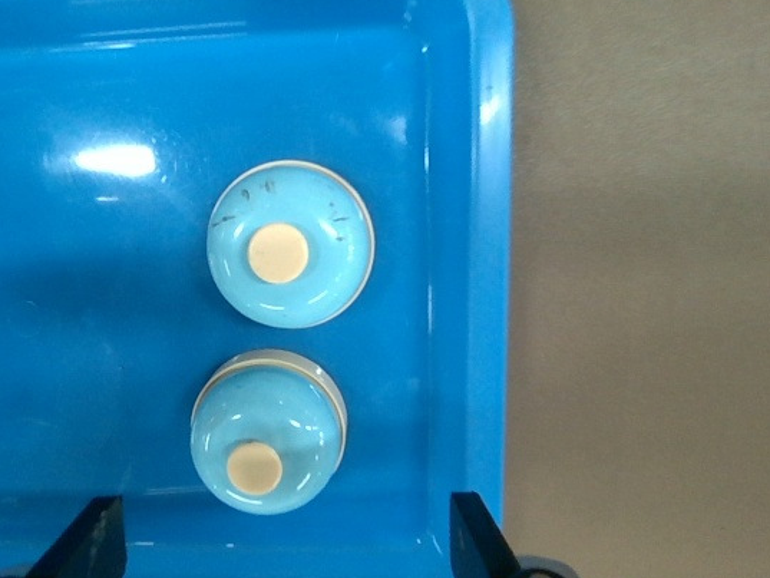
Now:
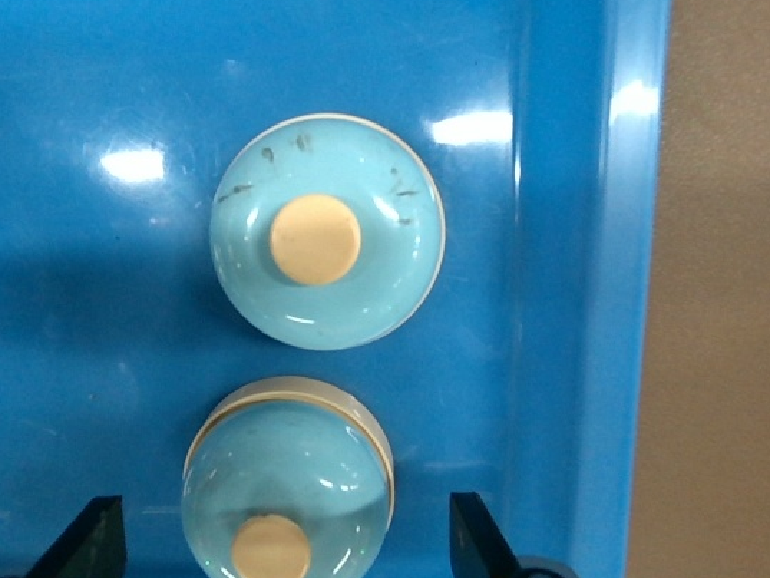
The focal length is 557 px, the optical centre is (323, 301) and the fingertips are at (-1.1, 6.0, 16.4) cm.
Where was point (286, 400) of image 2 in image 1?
[264, 365]
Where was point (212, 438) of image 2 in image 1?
[212, 393]
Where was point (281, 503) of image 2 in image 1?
[262, 435]
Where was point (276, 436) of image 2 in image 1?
[258, 390]
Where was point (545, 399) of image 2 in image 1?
[447, 359]
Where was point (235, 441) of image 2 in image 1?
[228, 394]
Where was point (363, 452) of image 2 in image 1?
[322, 402]
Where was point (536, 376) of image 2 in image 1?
[443, 343]
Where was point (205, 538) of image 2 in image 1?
[208, 461]
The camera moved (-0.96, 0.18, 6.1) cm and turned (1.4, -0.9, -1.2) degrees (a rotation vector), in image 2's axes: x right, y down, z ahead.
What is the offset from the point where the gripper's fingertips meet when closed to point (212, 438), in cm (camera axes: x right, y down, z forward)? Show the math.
Same point in image 1: (212, 393)
Lens distortion: small
Corrected for the turn = (212, 393) rotated by (-1.4, 0.9, 1.2) degrees = (219, 404)
Parallax in y = 404 - 438 = -34 px
Pixels from centre = 404 - 301 = 103 px
Depth = (focal length * move down - pixels from centre * move ahead) / parallax = (557 * 0.18 - 103 * 6.1) / (-34) = (100.26 - 628.3) / (-34) = -528.04 / (-34) = 15.5 cm
Right of the camera = (x - centre x) * depth / focal length = (212 - 323) * 15.5 / 557 = -3.1 cm
Down from the camera = (y - centre y) * depth / focal length = (438 - 301) * 15.5 / 557 = 3.8 cm
From the fingertips = (right, down, depth) - fingertips = (-3.1, 3.8, 15.5) - (-1.1, 6.0, 16.4) = (-2.0, -2.2, -0.9) cm
Would closing now pinch that exact spot? no
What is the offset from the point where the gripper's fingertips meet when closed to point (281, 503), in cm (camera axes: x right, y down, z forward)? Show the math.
Same point in image 1: (262, 435)
Lens distortion: small
Corrected for the turn = (262, 435) rotated by (-1.4, 0.9, 1.2) degrees = (268, 448)
Parallax in y = 448 - 503 = -55 px
Pixels from centre = 448 - 301 = 147 px
Depth = (focal length * move down - pixels from centre * move ahead) / parallax = (557 * 0.18 - 147 * 6.1) / (-55) = (100.26 - 896.7) / (-55) = -796.44 / (-55) = 14.5 cm
Right of the camera = (x - centre x) * depth / focal length = (281 - 323) * 14.5 / 557 = -1.1 cm
Down from the camera = (y - centre y) * depth / focal length = (503 - 301) * 14.5 / 557 = 5.3 cm
From the fingertips = (right, down, depth) - fingertips = (-1.1, 5.3, 14.5) - (-1.1, 6.0, 16.4) = (0.0, -0.7, -1.9) cm
Would closing now pinch that exact spot? yes
